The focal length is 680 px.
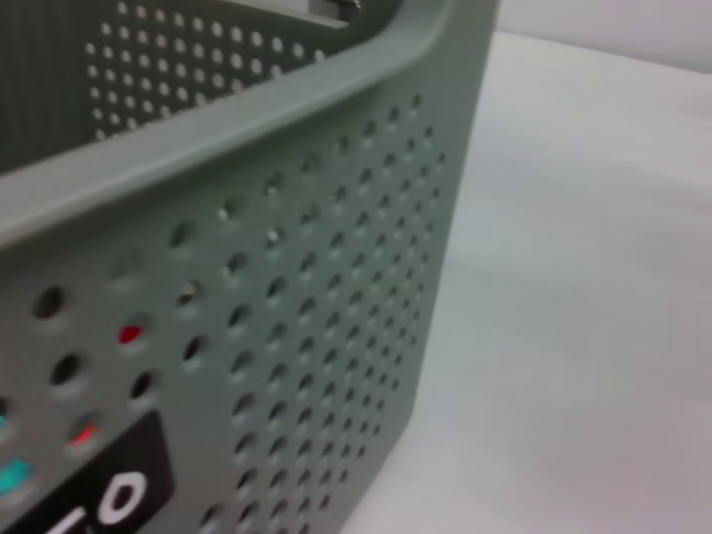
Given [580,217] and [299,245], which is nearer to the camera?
[299,245]

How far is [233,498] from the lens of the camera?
13.3 cm

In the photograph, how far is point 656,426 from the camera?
0.263m

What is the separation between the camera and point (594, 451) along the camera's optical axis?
25.1cm

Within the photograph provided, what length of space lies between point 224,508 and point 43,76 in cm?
24.9

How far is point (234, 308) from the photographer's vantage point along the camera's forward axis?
0.365 feet

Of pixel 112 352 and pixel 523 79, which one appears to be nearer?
pixel 112 352

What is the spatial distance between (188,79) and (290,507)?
19.4cm

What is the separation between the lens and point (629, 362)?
293mm

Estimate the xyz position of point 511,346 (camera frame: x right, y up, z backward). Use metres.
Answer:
(0.072, -0.033, -0.298)

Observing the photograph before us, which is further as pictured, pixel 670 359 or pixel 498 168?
pixel 498 168

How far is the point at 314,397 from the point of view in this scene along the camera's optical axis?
0.151m

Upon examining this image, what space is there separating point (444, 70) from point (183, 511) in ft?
0.352

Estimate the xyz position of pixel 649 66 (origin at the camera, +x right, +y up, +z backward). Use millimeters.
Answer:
(294, 201, -669)

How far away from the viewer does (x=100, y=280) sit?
0.276ft

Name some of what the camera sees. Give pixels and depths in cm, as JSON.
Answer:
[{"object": "black label", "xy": [99, 491], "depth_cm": 9.8}]

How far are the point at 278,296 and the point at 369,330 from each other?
51 millimetres

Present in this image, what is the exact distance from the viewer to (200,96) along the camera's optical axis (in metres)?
0.289
